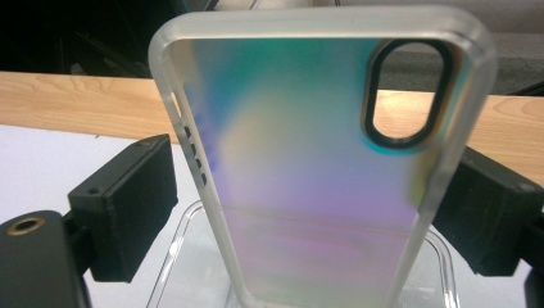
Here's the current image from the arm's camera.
<question>How much distance separates the camera from the point at [535, 136]? Measure in cm.</question>
<answer>About 22 centimetres.</answer>
<question>50 centimetres: is the point at [151, 112] farther than that from the camera? True or false?</question>
<answer>False.</answer>
<question>Please give distance of the point at [151, 112] from the point at [97, 240]. Measure in cm.</question>
<answer>About 26 centimetres.</answer>
<question>The point at [382, 108] to the point at [150, 268], how far? Measure in cm.</question>
<answer>About 24 centimetres.</answer>
<question>The point at [86, 18] is less than 50 centimetres from camera, true? True or false?</question>
<answer>False.</answer>
